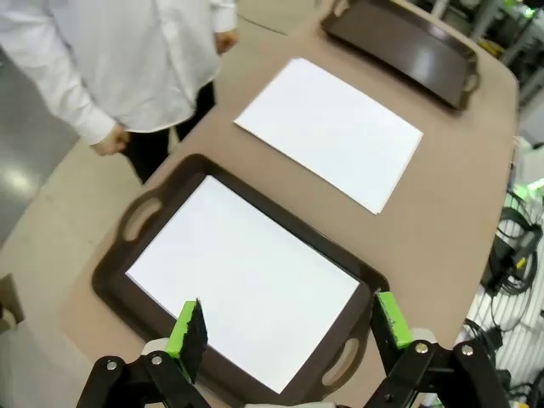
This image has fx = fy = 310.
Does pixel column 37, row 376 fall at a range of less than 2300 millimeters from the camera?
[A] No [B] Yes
B
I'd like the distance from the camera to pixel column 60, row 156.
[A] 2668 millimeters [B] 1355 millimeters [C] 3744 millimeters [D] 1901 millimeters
B
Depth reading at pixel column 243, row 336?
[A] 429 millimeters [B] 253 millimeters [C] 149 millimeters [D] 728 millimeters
A
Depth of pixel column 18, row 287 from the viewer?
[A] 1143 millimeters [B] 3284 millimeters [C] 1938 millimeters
A
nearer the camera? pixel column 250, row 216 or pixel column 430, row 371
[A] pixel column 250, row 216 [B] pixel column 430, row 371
B
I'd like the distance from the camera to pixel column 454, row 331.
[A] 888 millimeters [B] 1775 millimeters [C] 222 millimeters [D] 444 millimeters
D
